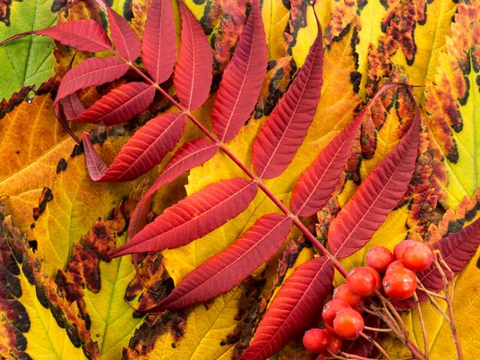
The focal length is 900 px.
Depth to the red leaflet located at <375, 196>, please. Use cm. 33.6
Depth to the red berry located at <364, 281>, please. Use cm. 31.9
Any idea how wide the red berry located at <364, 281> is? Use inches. 0.5
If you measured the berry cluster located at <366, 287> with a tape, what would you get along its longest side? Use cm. 5.6
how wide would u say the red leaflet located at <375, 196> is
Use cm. 1.4
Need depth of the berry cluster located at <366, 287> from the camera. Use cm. 31.9
